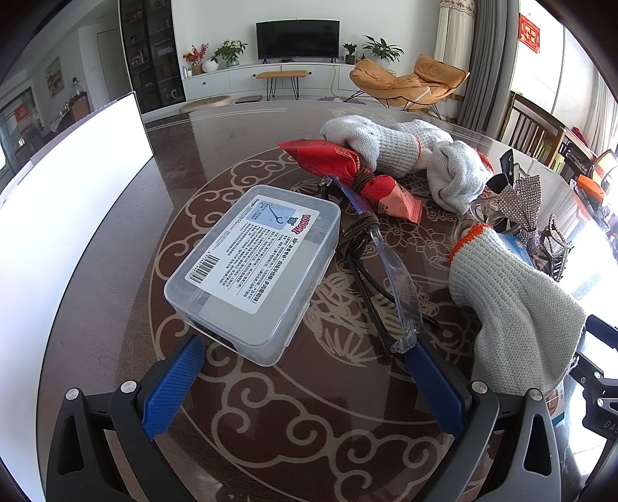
Operator: camera to the spot at (449, 142) distance pls
1: 4.8 cm
2: 8.6 cm
3: 15.5 cm
Robot: 3: 15.5 cm
Operator: which is nearer, the spot at (429, 178) or the spot at (194, 318)
1: the spot at (429, 178)
2: the spot at (194, 318)
Robot: 2: the spot at (194, 318)
Operator: Nearer to camera: the spot at (284, 342), or the spot at (134, 290)?
1: the spot at (284, 342)
2: the spot at (134, 290)
Robot: 1: the spot at (284, 342)
Operator: Please determine how far apart the spot at (426, 240) and the spot at (194, 318) are.
1: 7.8 cm
2: 11.0 cm
3: 5.5 cm
4: 15.6 cm
Robot: 4: 15.6 cm
Operator: Depth reading at the spot at (426, 240)?
1: 6.2 cm
2: 15.7 cm
3: 9.9 cm
Robot: 2: 15.7 cm
Operator: Under 7 cm from the camera, the spot at (367, 235)?
1: Yes
2: No
Robot: 2: No
Operator: What's the distance between the spot at (284, 342) and the spot at (429, 178)?
1: 17.6 cm
2: 9.5 cm
3: 2.8 cm
4: 5.1 cm
Robot: 1: 17.6 cm
